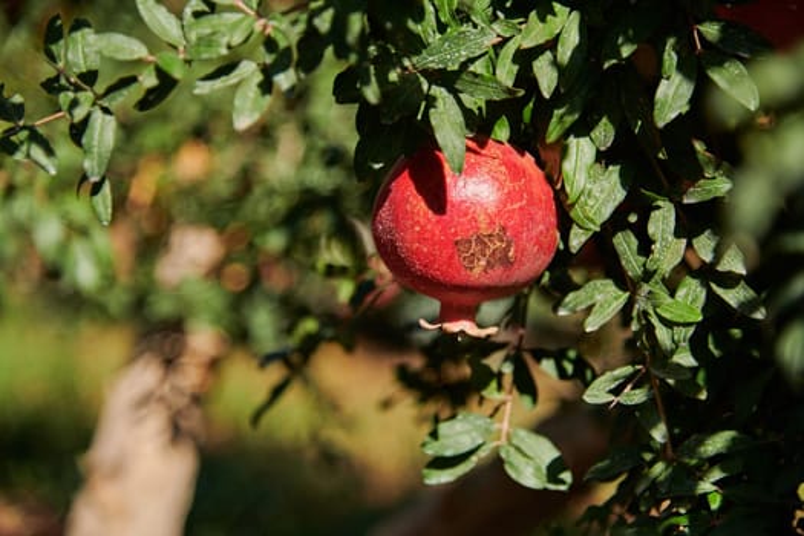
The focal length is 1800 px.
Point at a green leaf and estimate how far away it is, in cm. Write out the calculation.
Location: (449, 127)
Endpoints: (440, 88), (458, 172)
Apparent size = sqrt((458 - 440)**2 + (172 - 88)**2) = 86 px
Actual size ~ 3.8 cm
Distance = focal length * actual size / apparent size = 1800 * 3.8 / 86 = 79.5 cm
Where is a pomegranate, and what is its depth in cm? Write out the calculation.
Location: (466, 228)
Endpoints: (389, 268), (547, 184)
Apparent size = sqrt((547 - 389)**2 + (268 - 184)**2) = 179 px
Actual size ~ 8.3 cm
Distance = focal length * actual size / apparent size = 1800 * 8.3 / 179 = 83.5 cm
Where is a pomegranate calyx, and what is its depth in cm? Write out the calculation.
Location: (460, 328)
Endpoints: (418, 323), (496, 331)
Apparent size = sqrt((496 - 418)**2 + (331 - 323)**2) = 78 px
Actual size ~ 3.8 cm
Distance = focal length * actual size / apparent size = 1800 * 3.8 / 78 = 87.7 cm
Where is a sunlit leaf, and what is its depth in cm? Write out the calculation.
Location: (731, 78)
Endpoints: (703, 51), (758, 104)
Apparent size = sqrt((758 - 703)**2 + (104 - 51)**2) = 76 px
Actual size ~ 3.5 cm
Distance = focal length * actual size / apparent size = 1800 * 3.5 / 76 = 82.9 cm
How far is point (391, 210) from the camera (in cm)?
84.3
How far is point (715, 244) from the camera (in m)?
0.854
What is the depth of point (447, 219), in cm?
82.8
